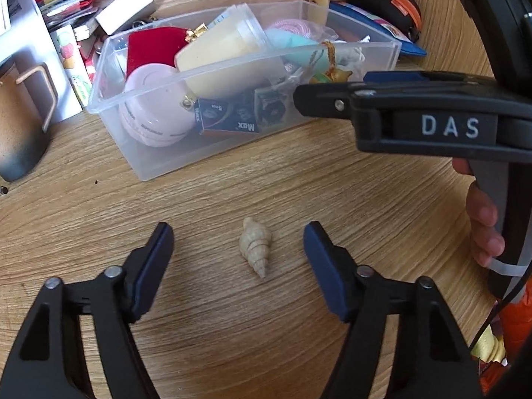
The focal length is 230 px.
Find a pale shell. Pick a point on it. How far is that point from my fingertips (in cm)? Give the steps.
Where the fingertips would meet: at (239, 227), depth ≈ 13.1 cm
Pale shell: at (256, 246), depth ≈ 11.4 cm
Forward = object depth - fingertip depth = 11.4 - 13.1 = -1.7 cm
Right of the fingertips ≈ 0.9 cm
Down from the fingertips ≈ 0.6 cm
Distance = √(forward² + right² + down²) = √((-1.7)² + 0.9² + 0.6²) = 2.0 cm
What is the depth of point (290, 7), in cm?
24.8
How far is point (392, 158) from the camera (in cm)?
16.7
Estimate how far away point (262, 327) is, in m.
0.10
